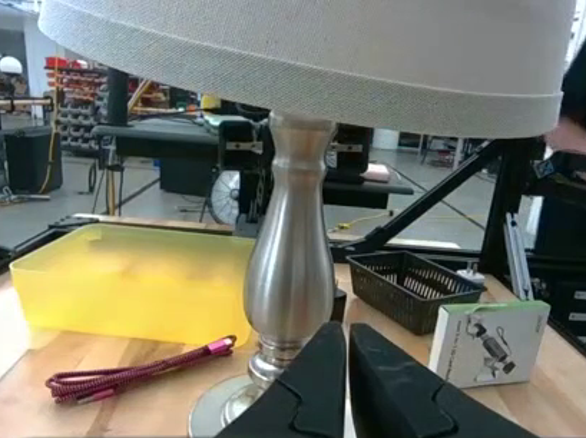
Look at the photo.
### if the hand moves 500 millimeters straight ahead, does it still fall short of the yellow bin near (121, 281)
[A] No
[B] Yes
A

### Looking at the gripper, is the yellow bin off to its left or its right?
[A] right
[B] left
B

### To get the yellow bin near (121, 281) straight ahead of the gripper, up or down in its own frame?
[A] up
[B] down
B

